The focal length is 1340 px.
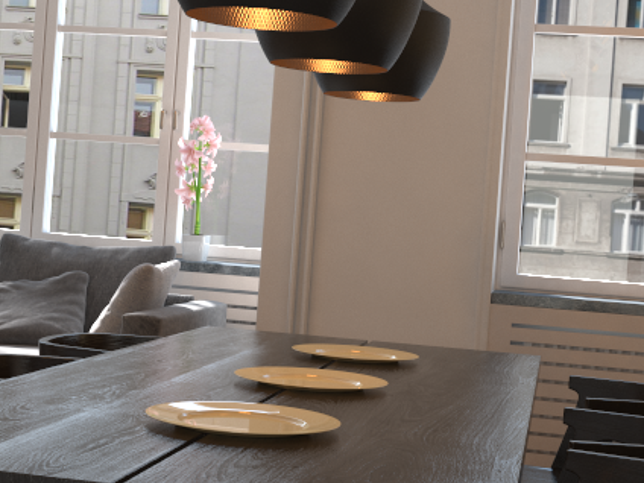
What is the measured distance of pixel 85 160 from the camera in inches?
2465

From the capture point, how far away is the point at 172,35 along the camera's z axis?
652cm

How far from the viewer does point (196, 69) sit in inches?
2425

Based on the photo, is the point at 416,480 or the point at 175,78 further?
the point at 175,78

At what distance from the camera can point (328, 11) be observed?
7.57 ft

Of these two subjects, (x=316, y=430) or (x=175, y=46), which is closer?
(x=316, y=430)

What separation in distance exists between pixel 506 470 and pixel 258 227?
58.4 meters

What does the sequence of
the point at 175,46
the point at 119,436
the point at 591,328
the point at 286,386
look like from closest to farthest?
the point at 119,436, the point at 286,386, the point at 591,328, the point at 175,46

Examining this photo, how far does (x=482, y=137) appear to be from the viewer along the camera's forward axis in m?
5.32

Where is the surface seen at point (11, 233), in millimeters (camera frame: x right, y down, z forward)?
(-1548, -42, 6675)

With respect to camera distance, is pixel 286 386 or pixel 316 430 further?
pixel 286 386

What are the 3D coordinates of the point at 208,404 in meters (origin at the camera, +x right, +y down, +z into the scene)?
(-0.22, 0.31, 2.58)

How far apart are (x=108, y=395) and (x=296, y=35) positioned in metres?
0.88

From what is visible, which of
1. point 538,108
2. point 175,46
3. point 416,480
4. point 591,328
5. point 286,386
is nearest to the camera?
point 416,480

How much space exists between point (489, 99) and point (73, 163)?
193 ft

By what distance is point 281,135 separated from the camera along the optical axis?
546 cm

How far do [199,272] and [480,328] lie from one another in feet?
4.87

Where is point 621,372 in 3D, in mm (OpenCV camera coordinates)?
(1160, 508, 5224)

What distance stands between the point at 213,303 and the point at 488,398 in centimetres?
290

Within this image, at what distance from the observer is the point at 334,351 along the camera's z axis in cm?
386

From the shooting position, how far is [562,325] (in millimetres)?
5262

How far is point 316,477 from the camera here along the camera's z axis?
2.02 meters

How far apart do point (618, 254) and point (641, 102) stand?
20.5 feet
